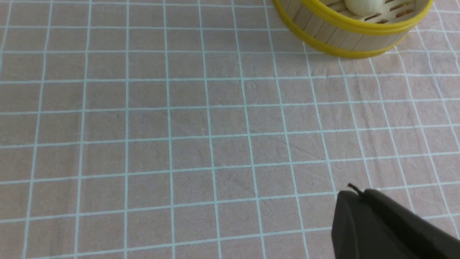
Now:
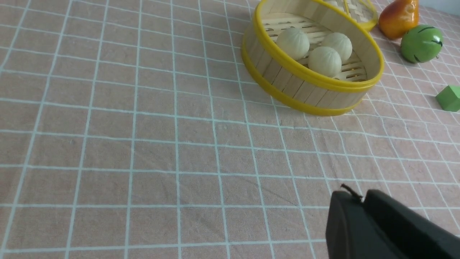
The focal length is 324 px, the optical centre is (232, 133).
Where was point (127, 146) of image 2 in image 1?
[164, 116]
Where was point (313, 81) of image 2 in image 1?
[346, 29]
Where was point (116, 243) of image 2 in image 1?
[163, 203]
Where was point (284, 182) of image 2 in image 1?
[313, 137]
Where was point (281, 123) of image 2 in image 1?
[312, 74]
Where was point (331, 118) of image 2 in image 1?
[369, 59]
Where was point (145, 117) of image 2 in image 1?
[177, 84]
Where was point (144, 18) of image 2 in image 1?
out of view
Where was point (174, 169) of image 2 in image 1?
[207, 133]
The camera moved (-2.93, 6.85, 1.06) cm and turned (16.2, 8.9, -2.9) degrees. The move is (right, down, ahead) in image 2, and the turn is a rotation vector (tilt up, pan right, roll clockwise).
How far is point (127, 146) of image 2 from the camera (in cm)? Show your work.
In image 1: (164, 116)
Lens distortion: small
Corrected for the turn = (164, 116) rotated by (-16.2, -8.9, 2.9) degrees = (105, 205)
Shift in y = 205 - 146 = 59 px
Pixels from centre = 205 - 133 = 72 px
Depth = (focal length × move down - pixels from centre × move ahead) / shift = (324 × 6.85 - 72 × 1.06) / 59 = (2219.4 - 76.32) / 59 = 2143.08 / 59 = 36.3 cm
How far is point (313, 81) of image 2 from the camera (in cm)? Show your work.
In image 1: (346, 29)
Lens distortion: small
Corrected for the turn = (346, 29) rotated by (-16.2, -8.9, 2.9) degrees = (290, 130)
Shift in y = 130 - 81 = 49 px
Pixels from centre = 130 - 133 = -3 px
Depth = (focal length × move down - pixels from centre × move ahead) / shift = (324 × 6.85 - (-3) × 1.06) / 49 = (2219.4 - (-3.18)) / 49 = 2222.58 / 49 = 45.4 cm
